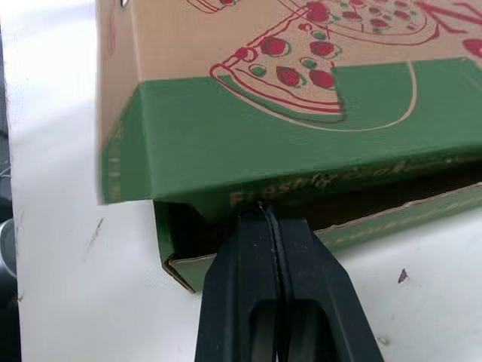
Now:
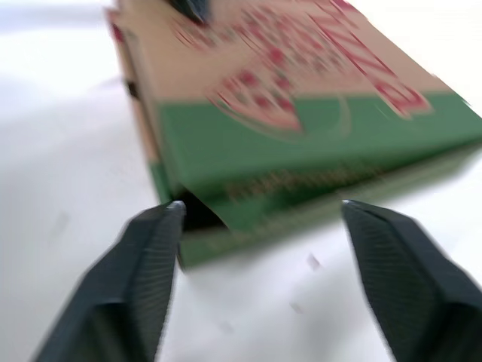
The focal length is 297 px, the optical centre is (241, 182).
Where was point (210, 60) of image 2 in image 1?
[222, 23]
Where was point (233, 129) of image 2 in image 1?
[240, 116]
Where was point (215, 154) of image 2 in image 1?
[207, 156]
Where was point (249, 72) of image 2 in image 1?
[275, 36]
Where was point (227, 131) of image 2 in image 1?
[229, 120]
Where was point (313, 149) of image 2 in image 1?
[360, 144]
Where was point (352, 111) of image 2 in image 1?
[426, 85]
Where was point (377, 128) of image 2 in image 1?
[466, 109]
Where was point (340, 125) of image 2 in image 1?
[405, 106]
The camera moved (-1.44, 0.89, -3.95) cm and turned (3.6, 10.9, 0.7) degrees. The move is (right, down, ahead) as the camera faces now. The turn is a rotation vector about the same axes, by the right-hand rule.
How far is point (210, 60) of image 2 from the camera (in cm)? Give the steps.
In image 1: (222, 23)
Lens distortion: small
With the camera's turn undone = (222, 23) rotated by (-3.6, -10.9, -0.7) degrees = (164, 42)
Shift in x = 164 - 210 = -46 px
Pixels from centre = 164 - 241 = -77 px
Depth = (focal length * move right - pixels from centre * move ahead) / shift = (297 * (-1.44) - (-77) * (-3.95)) / (-46) = (-427.68 - 304.15) / (-46) = -731.83 / (-46) = 15.9 cm
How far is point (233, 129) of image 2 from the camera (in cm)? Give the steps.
In image 1: (240, 116)
Lens distortion: small
With the camera's turn undone = (240, 116) rotated by (-3.6, -10.9, -0.7) degrees = (182, 135)
Shift in x = 182 - 233 = -51 px
Pixels from centre = 182 - 241 = -59 px
Depth = (focal length * move right - pixels from centre * move ahead) / shift = (297 * (-1.44) - (-59) * (-3.95)) / (-51) = (-427.68 - 233.05) / (-51) = -660.73 / (-51) = 13.0 cm
